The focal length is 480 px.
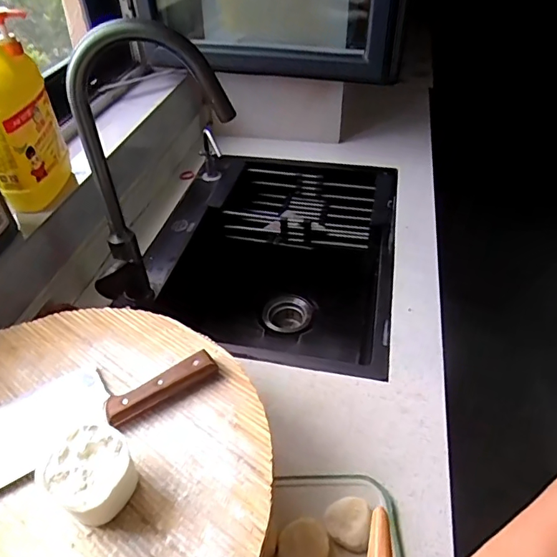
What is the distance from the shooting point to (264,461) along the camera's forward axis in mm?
464

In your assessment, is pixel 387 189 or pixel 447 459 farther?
pixel 387 189

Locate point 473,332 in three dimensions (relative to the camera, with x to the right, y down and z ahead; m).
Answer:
(0.943, 0.262, 2.317)

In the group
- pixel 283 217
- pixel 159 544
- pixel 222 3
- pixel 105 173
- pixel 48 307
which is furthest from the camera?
pixel 222 3

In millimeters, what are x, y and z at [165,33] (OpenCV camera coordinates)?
(-129, -280, 544)

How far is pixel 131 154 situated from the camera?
4.058ft

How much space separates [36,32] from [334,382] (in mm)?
1596

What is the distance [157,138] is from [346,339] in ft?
2.342

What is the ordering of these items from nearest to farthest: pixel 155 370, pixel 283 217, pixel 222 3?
pixel 155 370, pixel 283 217, pixel 222 3

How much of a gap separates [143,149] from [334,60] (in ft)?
1.779

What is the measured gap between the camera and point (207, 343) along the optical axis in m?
0.581

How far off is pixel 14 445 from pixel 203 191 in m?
0.778

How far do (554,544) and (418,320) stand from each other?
1.488 feet

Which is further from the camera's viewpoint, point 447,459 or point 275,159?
point 275,159

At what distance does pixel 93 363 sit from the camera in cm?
56.6

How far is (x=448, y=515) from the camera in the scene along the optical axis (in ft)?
1.825

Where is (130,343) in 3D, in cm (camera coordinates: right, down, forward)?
(-18.5, 8.2, 59.2)

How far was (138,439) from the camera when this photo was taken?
489 millimetres

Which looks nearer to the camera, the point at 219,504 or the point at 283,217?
the point at 219,504

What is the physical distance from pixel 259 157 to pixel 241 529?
0.992m

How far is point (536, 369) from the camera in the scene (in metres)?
2.115

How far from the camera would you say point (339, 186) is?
4.050 ft

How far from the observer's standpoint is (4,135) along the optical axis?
0.683 m
